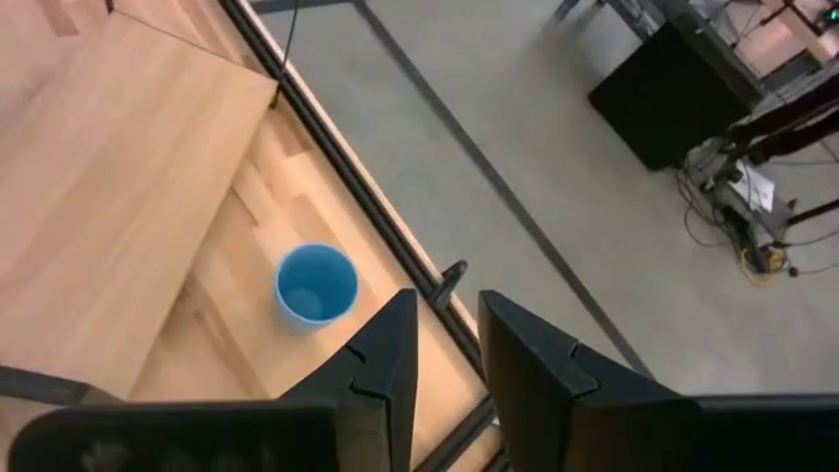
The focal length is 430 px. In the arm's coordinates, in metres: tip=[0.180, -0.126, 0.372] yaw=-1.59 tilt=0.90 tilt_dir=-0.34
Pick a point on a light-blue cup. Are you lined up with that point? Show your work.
Light-blue cup: at (316, 279)
Where the gripper would land, going straight down: (288, 413)
Offset right in the image ≈ 0.012 m
Offset up in the image ≈ 0.139 m
Image right, in the arm's axes = (cos(yaw), sin(yaw)) = (cos(-1.59), sin(-1.59)) = (-0.019, -1.000)
Image up, in the arm's axes = (-sin(yaw), cos(yaw)) = (1.000, -0.019)
Move = offset right * image right + offset up * image up = 0.012 * (-0.019, -1.000) + 0.139 * (1.000, -0.019) = (0.139, -0.015) m
Target = tip + move = (0.180, -0.126) + (0.139, -0.015) = (0.319, -0.141) m
Distance to move = sqrt(0.139^2 + (-0.015)^2) = 0.140 m
Lined up (within 0.02 m)? 0.140 >= 0.02, so no
